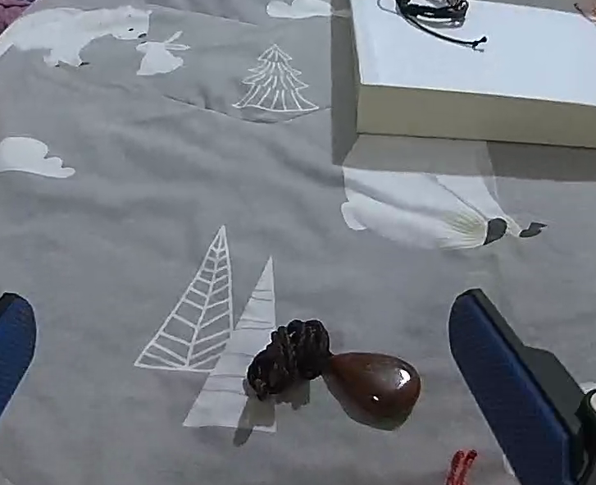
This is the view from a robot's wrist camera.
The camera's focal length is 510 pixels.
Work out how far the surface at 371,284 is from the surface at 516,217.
9.2 cm.
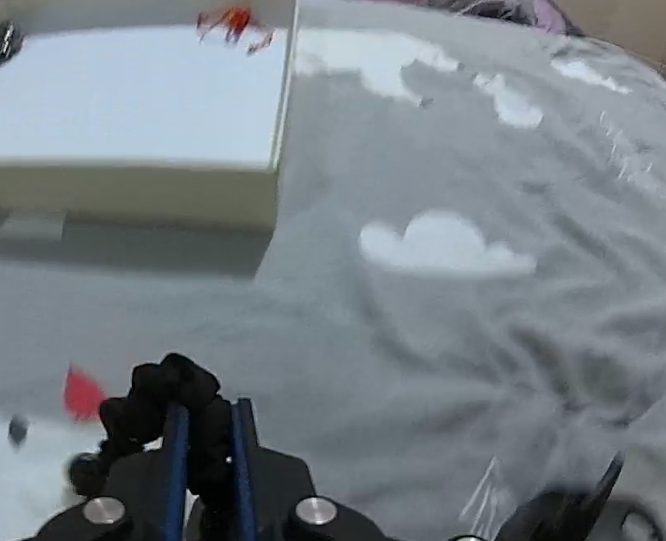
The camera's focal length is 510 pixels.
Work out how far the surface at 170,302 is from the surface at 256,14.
26.7 cm.
